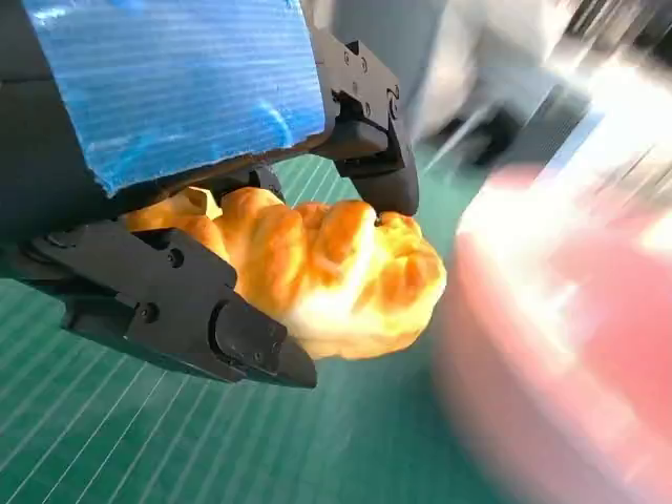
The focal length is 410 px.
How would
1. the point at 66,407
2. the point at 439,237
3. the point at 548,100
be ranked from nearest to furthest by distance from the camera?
the point at 66,407, the point at 439,237, the point at 548,100

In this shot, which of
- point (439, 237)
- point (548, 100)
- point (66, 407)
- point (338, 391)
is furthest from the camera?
point (548, 100)

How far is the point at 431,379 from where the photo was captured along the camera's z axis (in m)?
0.25

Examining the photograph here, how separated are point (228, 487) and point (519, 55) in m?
1.12

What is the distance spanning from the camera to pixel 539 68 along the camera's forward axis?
1.01 metres

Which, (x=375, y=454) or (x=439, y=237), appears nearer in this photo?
(x=375, y=454)

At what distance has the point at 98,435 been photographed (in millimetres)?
162

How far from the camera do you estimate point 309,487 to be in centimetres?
17.6

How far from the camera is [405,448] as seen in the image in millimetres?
206

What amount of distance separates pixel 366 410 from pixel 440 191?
279 mm

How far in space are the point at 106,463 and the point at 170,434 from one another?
0.03 metres

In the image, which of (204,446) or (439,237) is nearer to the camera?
(204,446)

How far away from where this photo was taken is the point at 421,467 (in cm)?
20.2

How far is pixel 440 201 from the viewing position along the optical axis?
41.7 cm

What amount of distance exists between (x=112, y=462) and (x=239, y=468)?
4.9 cm

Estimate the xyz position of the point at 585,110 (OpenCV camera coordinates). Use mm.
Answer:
(641, -369, 1043)

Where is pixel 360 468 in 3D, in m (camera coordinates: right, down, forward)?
(0.012, 0.100, 0.190)

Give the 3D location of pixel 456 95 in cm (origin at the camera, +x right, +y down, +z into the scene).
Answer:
(30.2, -39.8, 102.0)

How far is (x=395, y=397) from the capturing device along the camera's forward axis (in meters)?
0.23

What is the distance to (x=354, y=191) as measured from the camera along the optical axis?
1.202 feet

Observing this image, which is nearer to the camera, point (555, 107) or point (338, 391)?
point (338, 391)

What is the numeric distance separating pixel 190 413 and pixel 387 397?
0.337 ft

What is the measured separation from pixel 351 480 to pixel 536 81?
112.3 cm
